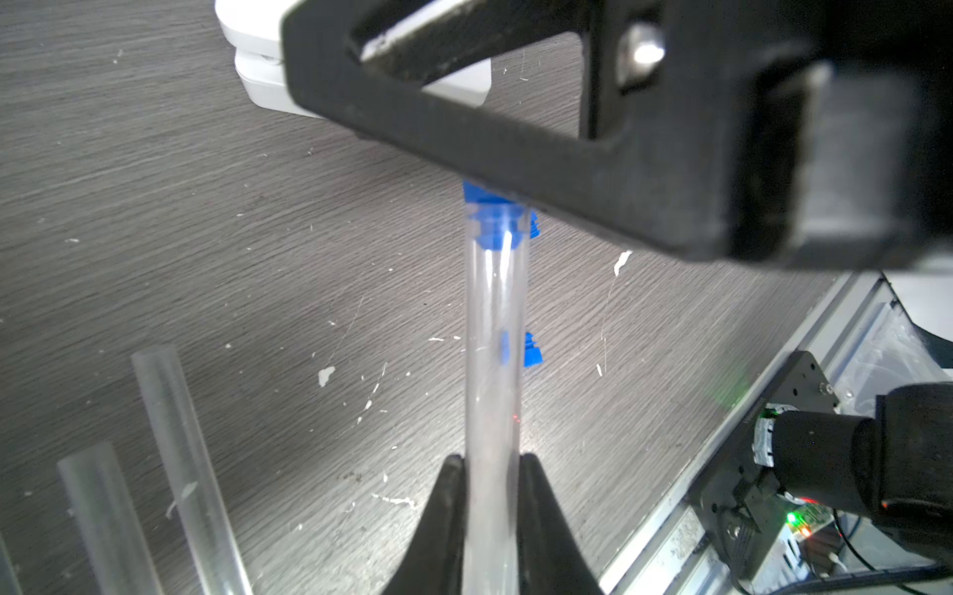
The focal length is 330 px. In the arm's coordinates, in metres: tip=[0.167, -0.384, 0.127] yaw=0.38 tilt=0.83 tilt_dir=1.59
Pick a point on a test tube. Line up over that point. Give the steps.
Test tube: at (160, 375)
Where the gripper would land: (411, 434)
Error right in the picture: about -0.123 m
Error up in the picture: about 0.031 m
Picture right, in the arm's axes = (cos(yaw), sin(yaw)) = (cos(0.38), sin(0.38)) = (0.929, 0.371)
Picture up, in the arm's axes = (-sin(yaw), cos(yaw)) = (-0.371, 0.929)
Move = error right * picture right + error up * picture up = -0.123 * (0.929, 0.371) + 0.031 * (-0.371, 0.929) = (-0.126, -0.017) m
Goal = tip + move = (0.167, -0.384) + (-0.126, -0.017) = (0.041, -0.401) m
Length of the move = sqrt((-0.126)^2 + (-0.017)^2) = 0.127 m
Already lined up (within 0.02 m)? 0.127 >= 0.02, so no
